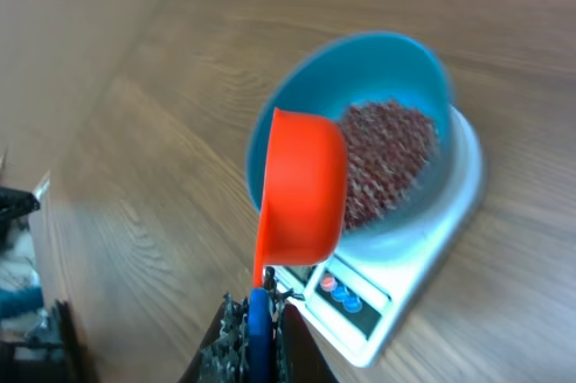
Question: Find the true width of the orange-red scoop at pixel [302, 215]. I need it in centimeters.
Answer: Something like 2.9 centimeters.

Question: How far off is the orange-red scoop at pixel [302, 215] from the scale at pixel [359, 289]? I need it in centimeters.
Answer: roughly 20.4 centimeters

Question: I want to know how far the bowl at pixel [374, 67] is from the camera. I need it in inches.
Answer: Around 12.3 inches.

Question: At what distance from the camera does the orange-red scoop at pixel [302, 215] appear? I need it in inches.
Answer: 5.0 inches.

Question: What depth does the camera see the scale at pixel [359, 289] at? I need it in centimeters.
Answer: 30.7 centimeters, roughly.

